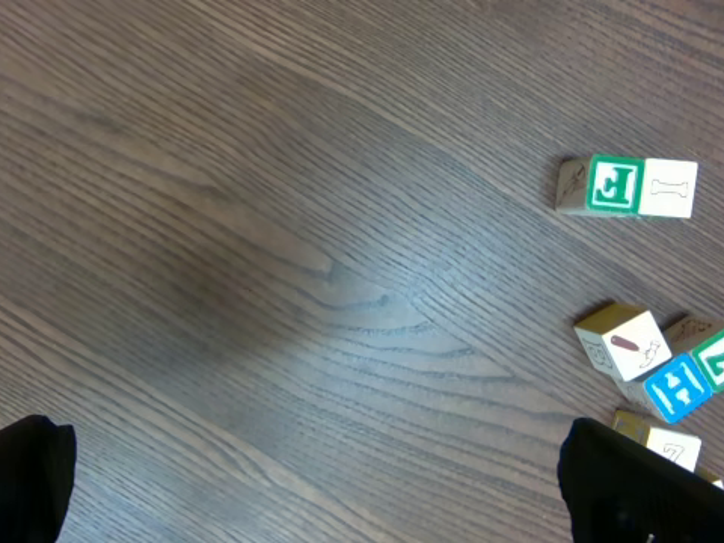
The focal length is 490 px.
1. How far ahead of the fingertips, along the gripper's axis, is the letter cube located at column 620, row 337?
157 millimeters
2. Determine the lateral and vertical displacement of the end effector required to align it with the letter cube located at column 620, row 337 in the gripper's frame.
right: 179 millimeters and down: 79 millimeters
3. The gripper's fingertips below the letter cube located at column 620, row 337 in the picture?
yes
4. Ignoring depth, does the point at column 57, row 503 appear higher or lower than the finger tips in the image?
lower
